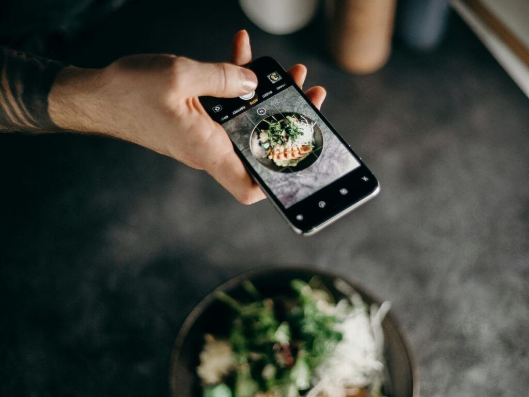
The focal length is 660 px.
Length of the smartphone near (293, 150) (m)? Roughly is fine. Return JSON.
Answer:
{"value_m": 0.14}
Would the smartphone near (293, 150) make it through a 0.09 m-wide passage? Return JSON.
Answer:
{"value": true}
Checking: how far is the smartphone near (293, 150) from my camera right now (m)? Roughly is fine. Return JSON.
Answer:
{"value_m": 0.51}
